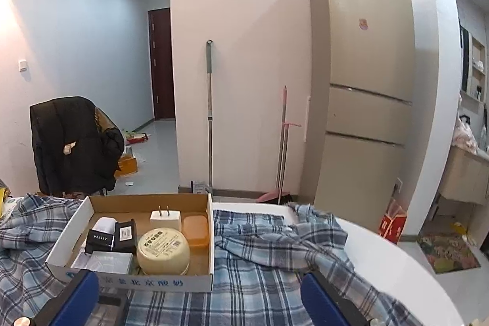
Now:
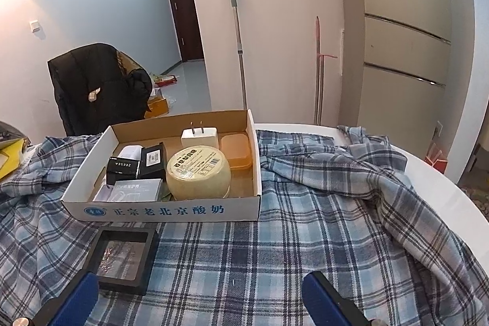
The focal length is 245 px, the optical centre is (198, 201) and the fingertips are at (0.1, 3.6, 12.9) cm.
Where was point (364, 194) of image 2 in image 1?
[303, 269]
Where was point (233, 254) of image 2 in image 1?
[190, 319]
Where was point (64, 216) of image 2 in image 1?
[45, 274]
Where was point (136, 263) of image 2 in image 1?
[111, 322]
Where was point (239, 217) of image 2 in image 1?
[195, 290]
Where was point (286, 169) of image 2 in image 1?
[237, 248]
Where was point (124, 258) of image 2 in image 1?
[101, 317]
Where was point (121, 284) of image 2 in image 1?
out of view
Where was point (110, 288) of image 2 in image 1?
out of view
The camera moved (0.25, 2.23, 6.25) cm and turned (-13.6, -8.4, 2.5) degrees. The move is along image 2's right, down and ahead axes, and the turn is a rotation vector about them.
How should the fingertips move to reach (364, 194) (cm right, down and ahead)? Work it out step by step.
Match in image 1: (303, 269)
Lens distortion: too large to triangulate
Depth by eye ≈ 23.0 cm
Right of the camera ≈ 18.8 cm
Down from the camera ≈ -0.8 cm
From the fingertips = (right, down, depth) − fingertips = (18.8, -0.8, 23.0) − (0.1, 3.6, 12.9) = (18.7, -4.4, 10.1) cm
If I closed now, would that point be between the fingertips? no
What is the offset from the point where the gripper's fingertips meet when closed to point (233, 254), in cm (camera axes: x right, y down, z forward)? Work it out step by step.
Match in image 1: (190, 319)
Lens distortion: too large to triangulate
Depth by eye ≈ 23.4 cm
Right of the camera ≈ 3.5 cm
Down from the camera ≈ 5.2 cm
From the fingertips = (right, down, depth) − fingertips = (3.5, 5.2, 23.4) − (0.1, 3.6, 12.9) = (3.4, 1.6, 10.5) cm
If I closed now, would that point be between the fingertips? no
